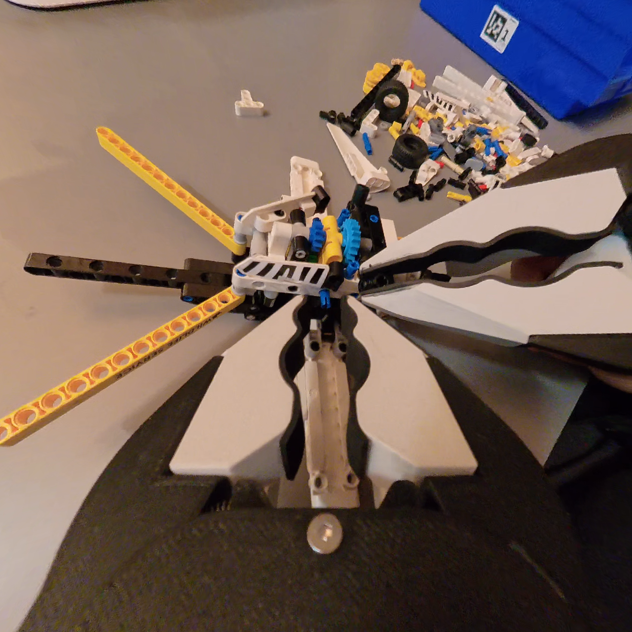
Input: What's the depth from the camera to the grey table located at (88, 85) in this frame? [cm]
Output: About 24.9 centimeters.
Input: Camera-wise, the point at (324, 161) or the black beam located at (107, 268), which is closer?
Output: The black beam located at (107, 268).
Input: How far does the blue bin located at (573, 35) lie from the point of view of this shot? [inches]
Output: About 12.4 inches.
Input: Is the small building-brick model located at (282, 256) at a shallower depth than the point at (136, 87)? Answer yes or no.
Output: Yes.
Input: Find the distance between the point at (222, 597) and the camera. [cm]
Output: About 4.2 centimeters.
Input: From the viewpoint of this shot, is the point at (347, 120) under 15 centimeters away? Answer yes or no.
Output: No.
